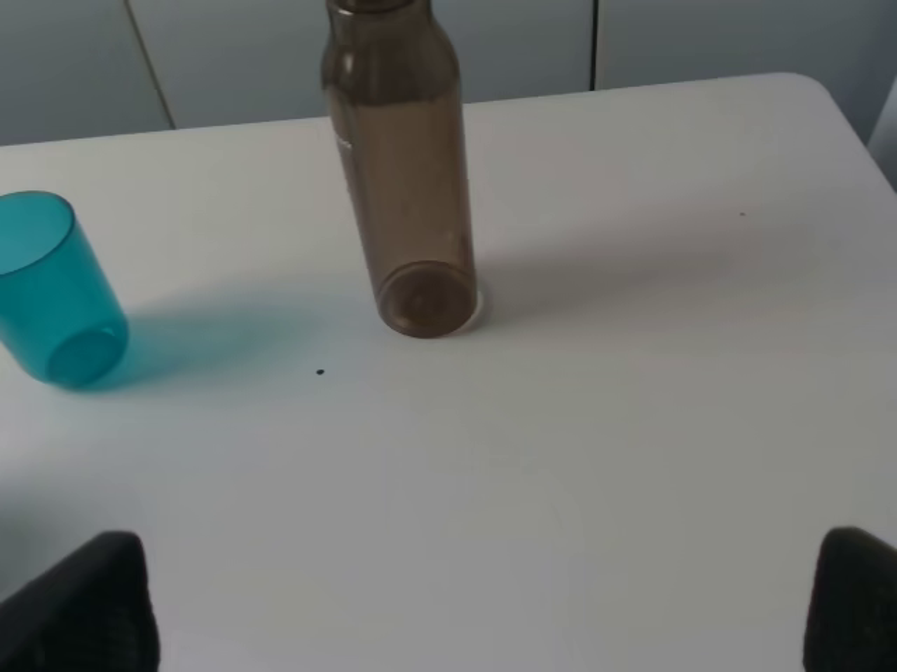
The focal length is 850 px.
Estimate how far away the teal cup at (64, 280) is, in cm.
48.2
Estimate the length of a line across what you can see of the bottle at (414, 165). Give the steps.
Real size: about 6.1 cm
Opposite edges: (345, 171), (464, 162)
Size in pixels = sqrt((464 - 345)^2 + (171 - 162)^2) = 119 px
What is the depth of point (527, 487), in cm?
43.4
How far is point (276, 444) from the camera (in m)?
0.461
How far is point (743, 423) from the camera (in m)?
0.453
